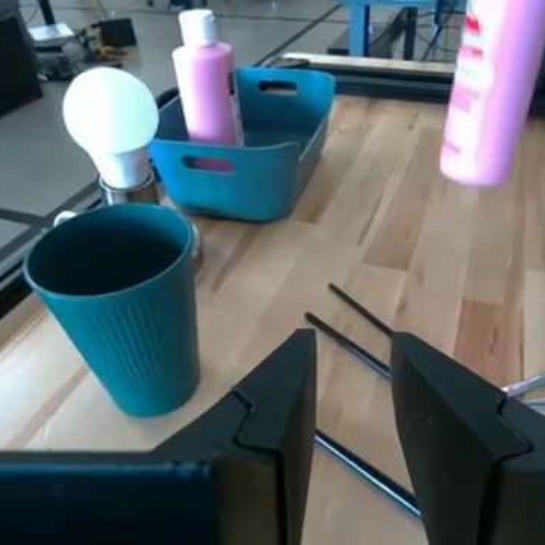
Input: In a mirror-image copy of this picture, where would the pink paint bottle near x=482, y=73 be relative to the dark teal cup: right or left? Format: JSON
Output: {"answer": "left"}
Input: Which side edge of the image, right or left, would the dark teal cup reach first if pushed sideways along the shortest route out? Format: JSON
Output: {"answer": "left"}
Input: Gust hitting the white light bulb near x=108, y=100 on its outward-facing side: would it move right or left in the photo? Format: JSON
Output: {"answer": "right"}
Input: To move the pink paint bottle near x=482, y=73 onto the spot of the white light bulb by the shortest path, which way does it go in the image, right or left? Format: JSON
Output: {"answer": "left"}
